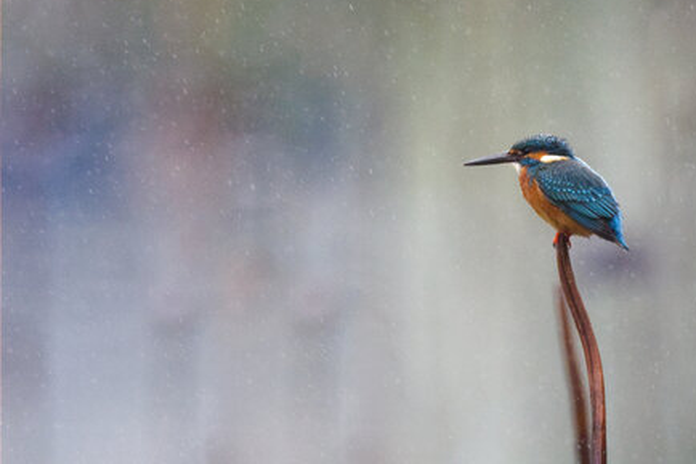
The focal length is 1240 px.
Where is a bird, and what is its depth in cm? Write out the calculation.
Pixel: (562, 188)
Opposite edges: (512, 146), (627, 246)
Apparent span = sqrt((627 - 512)^2 + (246 - 146)^2) = 152 px
Actual span ≈ 11.4 cm
Depth = focal length * actual span / apparent span = 1240 * 11.4 / 152 = 93.0 cm
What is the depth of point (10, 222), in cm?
107.8
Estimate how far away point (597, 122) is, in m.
1.10
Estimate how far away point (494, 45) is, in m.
1.10
